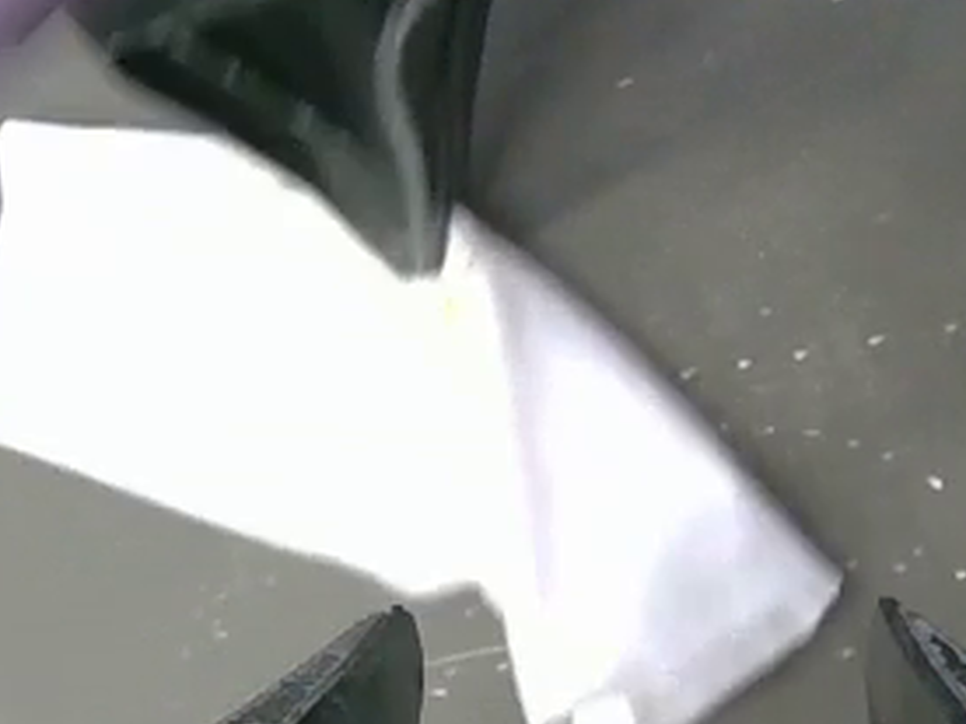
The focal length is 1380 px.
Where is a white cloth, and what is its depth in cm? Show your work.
Position in the image: (180, 337)
Endpoints: (318, 555), (486, 232)
Apparent size = √((486 − 318)² + (555 − 232)²) = 364 px
Actual size ≈ 8.1 cm
Distance = focal length × actual size / apparent size = 1380 × 8.1 / 364 = 30.7 cm
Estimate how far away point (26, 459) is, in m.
0.328
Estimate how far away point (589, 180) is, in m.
0.294
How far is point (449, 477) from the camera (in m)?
0.299
